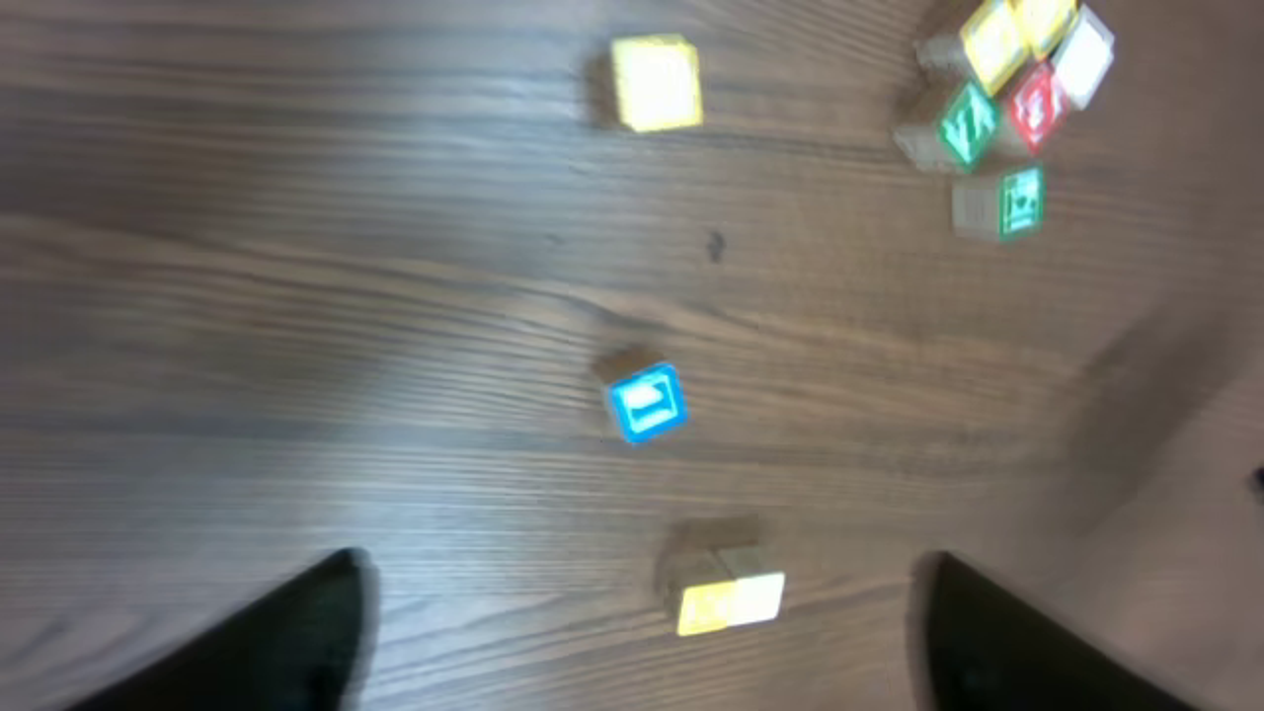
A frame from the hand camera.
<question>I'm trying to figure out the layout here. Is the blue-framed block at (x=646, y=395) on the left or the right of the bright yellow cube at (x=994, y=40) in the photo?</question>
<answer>left</answer>
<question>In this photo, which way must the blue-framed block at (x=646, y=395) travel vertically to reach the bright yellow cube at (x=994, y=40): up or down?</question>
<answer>up</answer>
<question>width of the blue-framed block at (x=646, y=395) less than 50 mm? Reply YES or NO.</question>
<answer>YES</answer>
